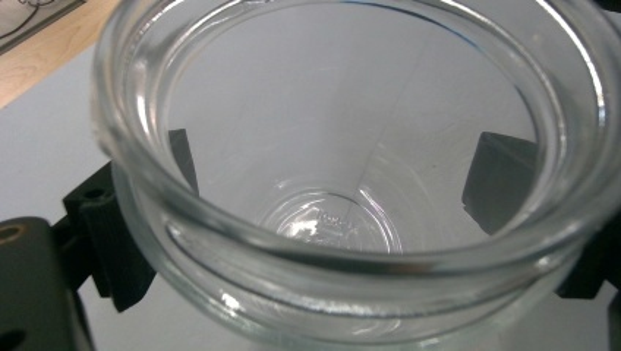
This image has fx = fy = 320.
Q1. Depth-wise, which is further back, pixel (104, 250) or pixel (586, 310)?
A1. Pixel (586, 310).

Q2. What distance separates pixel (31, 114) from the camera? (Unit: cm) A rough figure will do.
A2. 26 centimeters.

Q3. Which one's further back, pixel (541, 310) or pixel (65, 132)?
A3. Pixel (65, 132).

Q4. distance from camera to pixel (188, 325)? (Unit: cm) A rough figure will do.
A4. 18 centimeters.

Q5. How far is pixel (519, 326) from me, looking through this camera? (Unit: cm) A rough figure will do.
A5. 19 centimeters.

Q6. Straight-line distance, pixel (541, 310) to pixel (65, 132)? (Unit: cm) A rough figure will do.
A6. 36 centimeters.

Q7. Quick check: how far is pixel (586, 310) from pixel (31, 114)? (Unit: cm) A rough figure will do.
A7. 43 centimeters.

